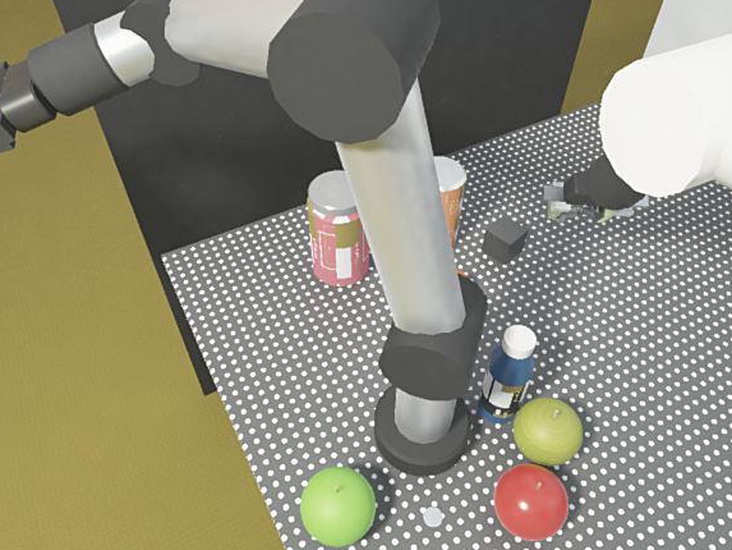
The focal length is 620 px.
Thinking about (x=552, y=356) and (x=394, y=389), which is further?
(x=552, y=356)

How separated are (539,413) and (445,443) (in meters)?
0.098

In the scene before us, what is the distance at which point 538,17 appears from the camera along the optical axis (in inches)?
44.01

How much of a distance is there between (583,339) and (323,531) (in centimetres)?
38.8

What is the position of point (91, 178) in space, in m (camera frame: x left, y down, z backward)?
(0.852, -0.299, -1.920)

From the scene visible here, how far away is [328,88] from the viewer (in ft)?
1.086

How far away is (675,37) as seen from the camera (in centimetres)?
100.5

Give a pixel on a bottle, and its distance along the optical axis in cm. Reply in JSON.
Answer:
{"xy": [507, 375], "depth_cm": 60.8}

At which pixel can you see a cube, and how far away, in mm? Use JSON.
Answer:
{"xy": [503, 239], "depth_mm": 805}

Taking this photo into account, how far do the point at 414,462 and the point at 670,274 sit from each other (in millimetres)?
447

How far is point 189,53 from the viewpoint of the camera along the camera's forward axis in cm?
50.6

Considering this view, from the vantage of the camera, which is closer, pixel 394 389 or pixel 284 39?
pixel 284 39

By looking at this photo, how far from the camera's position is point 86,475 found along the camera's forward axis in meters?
1.301

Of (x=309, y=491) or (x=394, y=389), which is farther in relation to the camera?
(x=394, y=389)

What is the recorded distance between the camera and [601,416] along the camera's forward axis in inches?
26.96

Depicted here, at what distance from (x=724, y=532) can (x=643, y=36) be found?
236.2cm

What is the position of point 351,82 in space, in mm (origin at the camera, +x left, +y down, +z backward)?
(7, -100, -324)

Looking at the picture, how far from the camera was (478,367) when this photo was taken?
0.725 metres

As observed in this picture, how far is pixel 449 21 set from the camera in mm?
1027

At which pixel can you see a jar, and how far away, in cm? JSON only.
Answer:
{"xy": [336, 232], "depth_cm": 72.3}
